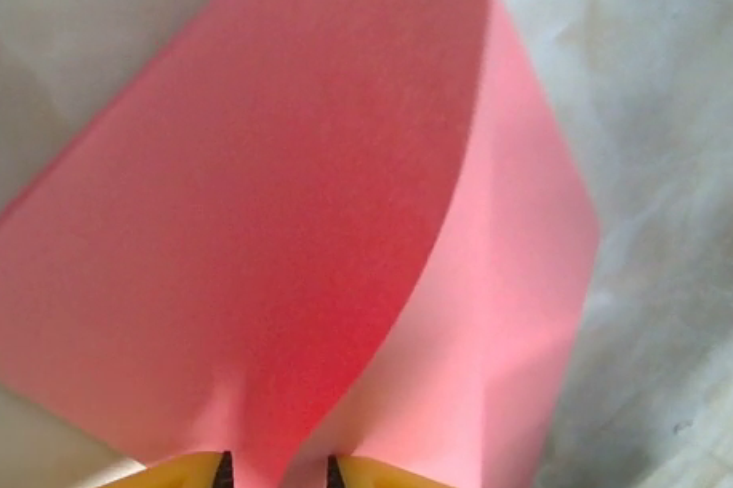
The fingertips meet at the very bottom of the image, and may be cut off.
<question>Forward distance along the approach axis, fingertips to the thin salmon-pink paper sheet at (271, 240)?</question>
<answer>Around 1.9 centimetres.</answer>
